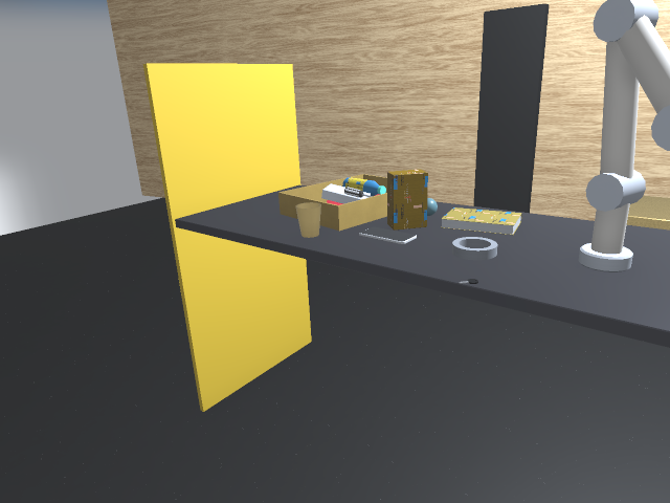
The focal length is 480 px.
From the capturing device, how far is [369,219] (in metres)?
1.473

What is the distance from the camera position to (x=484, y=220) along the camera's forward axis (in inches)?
52.69

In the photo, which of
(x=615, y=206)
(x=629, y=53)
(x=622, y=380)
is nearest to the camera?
(x=629, y=53)

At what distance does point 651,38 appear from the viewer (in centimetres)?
85.9

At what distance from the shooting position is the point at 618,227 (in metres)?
1.009

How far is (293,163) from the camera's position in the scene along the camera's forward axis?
2.021 meters

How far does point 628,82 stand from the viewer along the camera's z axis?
0.928 meters

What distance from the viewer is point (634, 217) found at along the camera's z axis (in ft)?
7.982

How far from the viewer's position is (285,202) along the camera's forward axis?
1573 mm

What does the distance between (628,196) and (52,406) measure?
84.09 inches

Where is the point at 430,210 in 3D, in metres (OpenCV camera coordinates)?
(0.297, -0.128, 1.477)

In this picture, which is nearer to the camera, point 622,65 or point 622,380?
point 622,65

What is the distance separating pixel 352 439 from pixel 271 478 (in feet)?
1.023

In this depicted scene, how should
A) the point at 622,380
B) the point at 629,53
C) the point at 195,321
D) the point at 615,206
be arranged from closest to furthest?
the point at 629,53 → the point at 615,206 → the point at 195,321 → the point at 622,380

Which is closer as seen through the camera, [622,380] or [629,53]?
[629,53]

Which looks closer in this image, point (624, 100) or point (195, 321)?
point (624, 100)

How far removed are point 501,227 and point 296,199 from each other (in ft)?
2.057

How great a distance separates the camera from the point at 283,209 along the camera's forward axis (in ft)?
5.223

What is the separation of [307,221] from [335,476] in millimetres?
833

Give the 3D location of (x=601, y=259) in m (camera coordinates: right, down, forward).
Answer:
(0.571, 0.017, 1.020)

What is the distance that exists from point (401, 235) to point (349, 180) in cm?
48.3

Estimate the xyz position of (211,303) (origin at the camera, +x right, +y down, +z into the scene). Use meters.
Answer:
(-0.466, 0.196, 1.803)

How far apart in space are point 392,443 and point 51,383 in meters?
1.517
